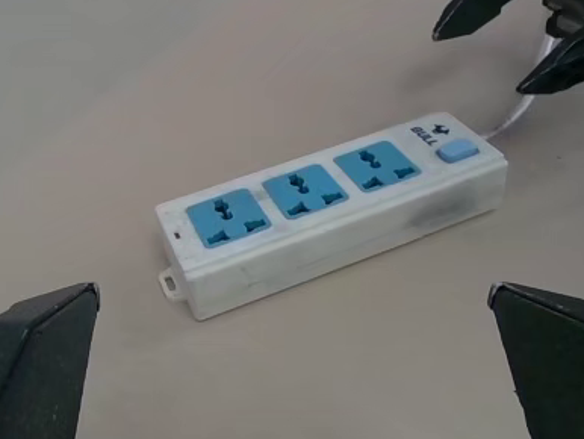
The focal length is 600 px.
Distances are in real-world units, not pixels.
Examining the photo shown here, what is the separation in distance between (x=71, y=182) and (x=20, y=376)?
308 mm

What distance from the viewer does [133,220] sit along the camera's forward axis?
12.86 inches

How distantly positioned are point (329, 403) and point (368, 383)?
0.062 ft

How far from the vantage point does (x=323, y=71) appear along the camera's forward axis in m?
0.434

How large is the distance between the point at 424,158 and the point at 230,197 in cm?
10.0

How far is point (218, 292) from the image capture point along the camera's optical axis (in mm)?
268

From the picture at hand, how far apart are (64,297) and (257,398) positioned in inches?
6.60

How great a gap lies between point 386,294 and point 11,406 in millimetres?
231

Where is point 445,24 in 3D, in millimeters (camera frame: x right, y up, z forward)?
(89, 114, 368)

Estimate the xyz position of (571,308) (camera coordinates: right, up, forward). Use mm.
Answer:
(38, -12, 85)

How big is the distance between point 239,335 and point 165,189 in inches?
4.57

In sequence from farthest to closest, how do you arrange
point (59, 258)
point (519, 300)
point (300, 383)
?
point (59, 258) > point (300, 383) > point (519, 300)

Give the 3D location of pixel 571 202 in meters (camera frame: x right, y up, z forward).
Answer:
(0.143, 0.009, 0.322)

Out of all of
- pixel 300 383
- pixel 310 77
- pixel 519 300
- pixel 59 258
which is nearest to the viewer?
pixel 519 300

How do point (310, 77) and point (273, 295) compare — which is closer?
point (273, 295)

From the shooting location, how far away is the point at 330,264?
0.950 feet

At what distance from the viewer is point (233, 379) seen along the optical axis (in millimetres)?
248

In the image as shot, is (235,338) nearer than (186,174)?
Yes

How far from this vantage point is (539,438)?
3.56 inches

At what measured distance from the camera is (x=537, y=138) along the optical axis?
364 millimetres

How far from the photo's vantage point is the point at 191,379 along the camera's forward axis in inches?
9.79

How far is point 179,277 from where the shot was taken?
0.272 meters

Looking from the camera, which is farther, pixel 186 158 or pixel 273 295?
pixel 186 158
